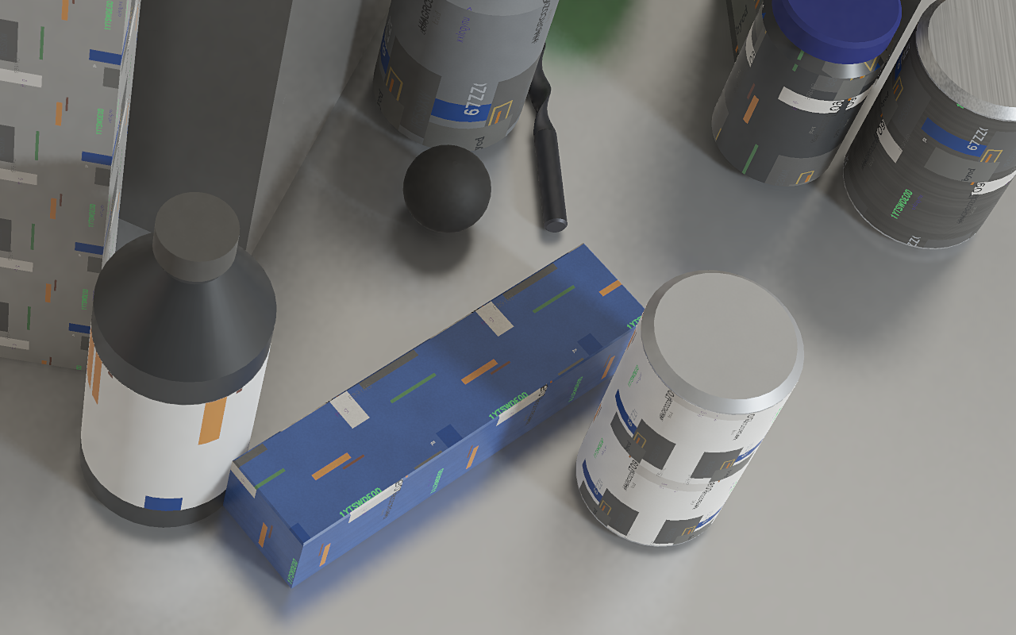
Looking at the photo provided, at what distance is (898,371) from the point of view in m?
1.040

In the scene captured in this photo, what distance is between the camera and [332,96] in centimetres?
104.0

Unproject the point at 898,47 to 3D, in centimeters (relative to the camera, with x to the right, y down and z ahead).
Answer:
(19.9, -13.7, 114.9)

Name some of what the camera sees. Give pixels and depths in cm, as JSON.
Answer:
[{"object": "bottle", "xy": [175, 365], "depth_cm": 82.3}, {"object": "box", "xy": [431, 415], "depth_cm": 93.0}]

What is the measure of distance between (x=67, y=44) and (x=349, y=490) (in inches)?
8.88

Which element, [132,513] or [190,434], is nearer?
[190,434]

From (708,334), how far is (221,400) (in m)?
0.190

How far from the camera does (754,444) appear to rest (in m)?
0.903

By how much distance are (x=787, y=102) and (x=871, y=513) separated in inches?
7.46

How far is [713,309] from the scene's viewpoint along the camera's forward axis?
88.6cm

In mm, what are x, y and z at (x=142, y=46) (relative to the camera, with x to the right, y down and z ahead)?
(-145, -108, 898)

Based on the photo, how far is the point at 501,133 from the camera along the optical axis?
1052 millimetres

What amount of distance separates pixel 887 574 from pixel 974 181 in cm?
18.7

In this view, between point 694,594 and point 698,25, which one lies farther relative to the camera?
point 698,25

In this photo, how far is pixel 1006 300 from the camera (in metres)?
1.075

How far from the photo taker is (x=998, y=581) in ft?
3.248

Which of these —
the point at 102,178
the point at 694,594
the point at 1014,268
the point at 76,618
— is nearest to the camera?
the point at 102,178

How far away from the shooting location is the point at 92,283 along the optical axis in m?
0.898
